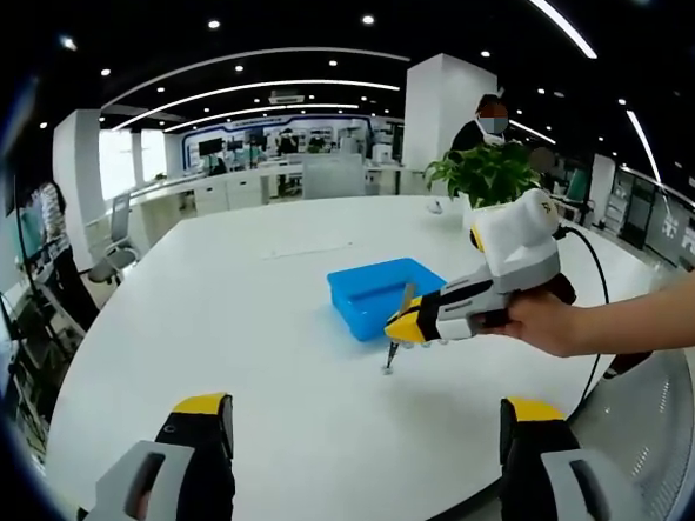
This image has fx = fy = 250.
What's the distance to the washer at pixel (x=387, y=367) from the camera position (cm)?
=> Roughly 28.8 centimetres from the viewpoint.
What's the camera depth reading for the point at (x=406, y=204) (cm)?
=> It's 105.6 centimetres away.
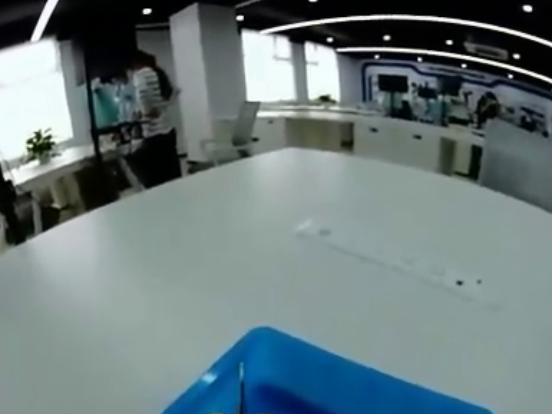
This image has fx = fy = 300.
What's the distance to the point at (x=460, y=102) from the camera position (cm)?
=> Roughly 394.4 centimetres from the viewpoint.
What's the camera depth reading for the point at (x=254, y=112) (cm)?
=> It's 207.9 centimetres away.
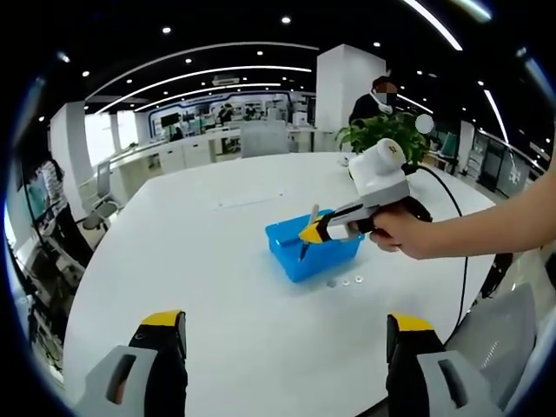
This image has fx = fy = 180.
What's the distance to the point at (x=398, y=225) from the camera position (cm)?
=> Roughly 19.7 centimetres from the viewpoint.
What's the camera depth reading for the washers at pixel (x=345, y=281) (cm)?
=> It's 31.4 centimetres away.
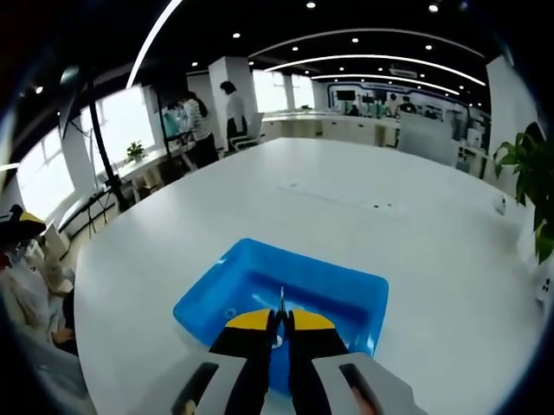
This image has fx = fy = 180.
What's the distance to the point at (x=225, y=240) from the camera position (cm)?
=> Roughly 29.6 centimetres from the viewpoint.
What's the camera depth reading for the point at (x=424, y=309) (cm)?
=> It's 14.4 centimetres away.
